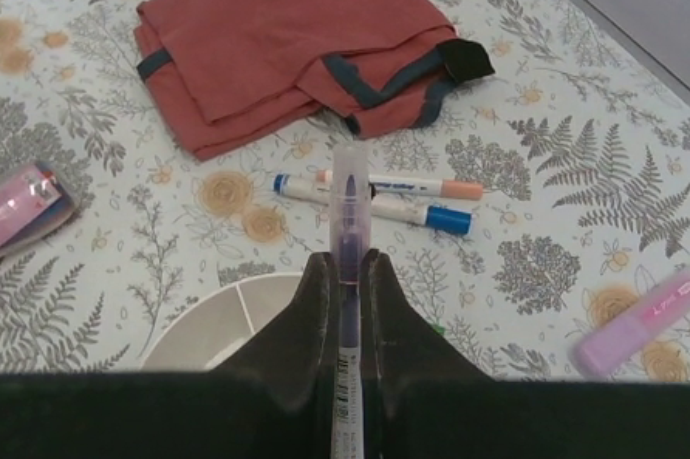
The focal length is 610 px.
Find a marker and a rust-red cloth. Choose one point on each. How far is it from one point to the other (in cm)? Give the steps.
Marker: pixel (454, 221), depth ≈ 42.5 cm
Rust-red cloth: pixel (251, 48), depth ≈ 49.8 cm
Offset in the image plane ≈ 20.7 cm
Depth offset = 49.8 − 42.5 = 7.3 cm
Total distance = √(offset in the image plane² + depth offset²) = √(20.7² + 7.3²) = 21.9 cm
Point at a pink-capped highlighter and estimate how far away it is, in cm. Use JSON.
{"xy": [608, 346], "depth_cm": 37.5}
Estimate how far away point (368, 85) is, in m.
0.458
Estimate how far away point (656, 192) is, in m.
0.456
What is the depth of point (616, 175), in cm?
46.4
